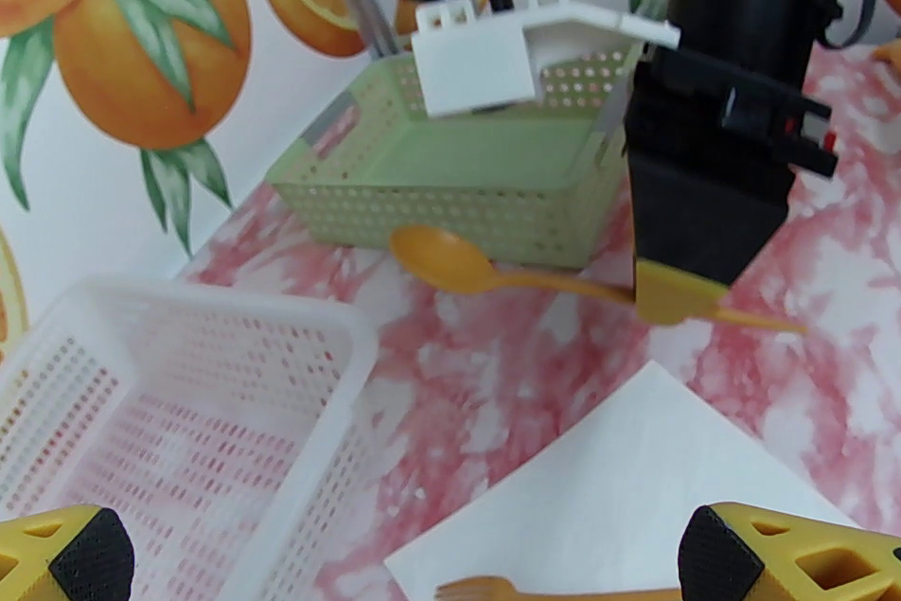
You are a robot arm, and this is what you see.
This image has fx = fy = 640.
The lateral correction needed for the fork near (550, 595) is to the right.
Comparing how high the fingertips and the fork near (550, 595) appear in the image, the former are higher.
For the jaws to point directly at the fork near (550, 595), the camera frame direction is down.
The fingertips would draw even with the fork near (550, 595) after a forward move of 10.1 cm.
